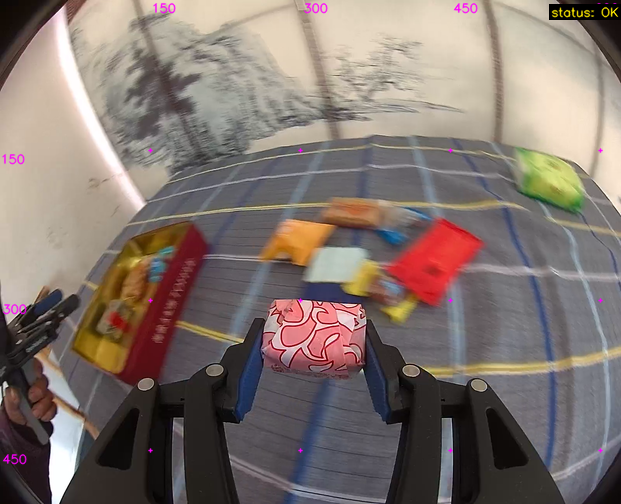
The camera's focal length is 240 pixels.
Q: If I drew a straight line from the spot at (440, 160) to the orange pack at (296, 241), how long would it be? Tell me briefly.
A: Approximately 32.4 cm.
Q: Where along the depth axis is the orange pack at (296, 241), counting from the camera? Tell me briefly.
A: Somewhere near 25.2 cm.
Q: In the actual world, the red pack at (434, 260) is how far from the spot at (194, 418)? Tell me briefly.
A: approx 22.6 cm
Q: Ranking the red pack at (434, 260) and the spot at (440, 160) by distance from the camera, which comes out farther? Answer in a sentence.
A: The spot at (440, 160) is further.
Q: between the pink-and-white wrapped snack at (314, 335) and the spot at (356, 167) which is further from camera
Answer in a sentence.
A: That would be the spot at (356, 167).
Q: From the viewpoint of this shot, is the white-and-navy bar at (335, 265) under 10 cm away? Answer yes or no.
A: no
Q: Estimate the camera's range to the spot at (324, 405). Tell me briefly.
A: About 16.1 cm from the camera.
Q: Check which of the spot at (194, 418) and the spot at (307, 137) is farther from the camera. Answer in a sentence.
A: It's the spot at (307, 137).
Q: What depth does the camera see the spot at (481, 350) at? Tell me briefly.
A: About 15.2 cm.
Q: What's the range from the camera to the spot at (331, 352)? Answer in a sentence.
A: The spot at (331, 352) sits about 9.9 cm away.
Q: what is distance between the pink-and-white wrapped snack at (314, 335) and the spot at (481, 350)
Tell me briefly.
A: ~15.3 cm
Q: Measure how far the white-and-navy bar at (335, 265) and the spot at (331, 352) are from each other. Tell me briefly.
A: Close to 13.8 cm.
